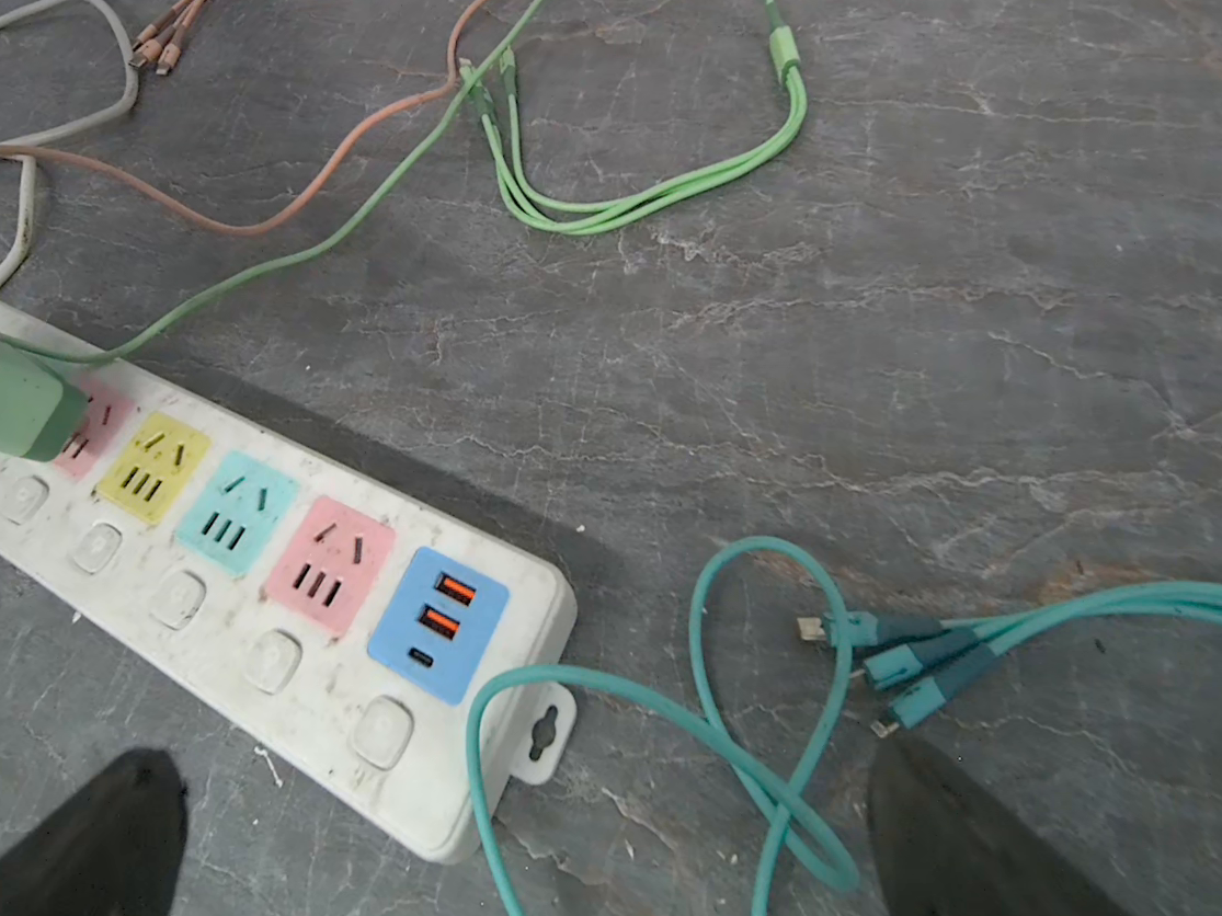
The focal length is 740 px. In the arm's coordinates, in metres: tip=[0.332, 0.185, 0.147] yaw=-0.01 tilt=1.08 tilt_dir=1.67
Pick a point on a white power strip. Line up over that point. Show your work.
White power strip: at (300, 593)
Spot straight below the gripper: (616, 842)
Offset right in the picture ≈ -0.091 m
Offset up in the picture ≈ 0.063 m
Picture right, in the arm's axes = (cos(yaw), sin(yaw)) = (cos(-0.01), sin(-0.01)) = (1.000, -0.010)
Picture up, in the arm's axes = (-sin(yaw), cos(yaw)) = (0.010, 1.000)
Move = offset right × picture right + offset up × picture up = -0.091 × (1.000, -0.010) + 0.063 × (0.010, 1.000) = (-0.090, 0.064) m
New position = tip + move = (0.332, 0.185) + (-0.090, 0.064) = (0.242, 0.249) m
Distance to move = √((-0.090)² + 0.064²) = 0.110 m
Lined up to begin with (within 0.02 m)? 0.110 ≥ 0.02, so no
